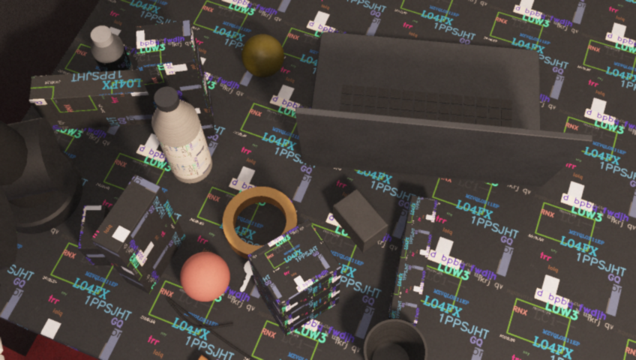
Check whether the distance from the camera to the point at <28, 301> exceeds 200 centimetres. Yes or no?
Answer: no
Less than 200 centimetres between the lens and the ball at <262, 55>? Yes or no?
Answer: yes
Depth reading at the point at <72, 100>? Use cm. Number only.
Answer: 103.6
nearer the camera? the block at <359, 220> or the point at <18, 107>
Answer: block at <359, 220>
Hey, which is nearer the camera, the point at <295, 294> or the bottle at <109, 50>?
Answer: point at <295, 294>
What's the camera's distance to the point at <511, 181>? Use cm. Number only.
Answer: 104.4
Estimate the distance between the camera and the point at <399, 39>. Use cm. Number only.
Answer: 116.3
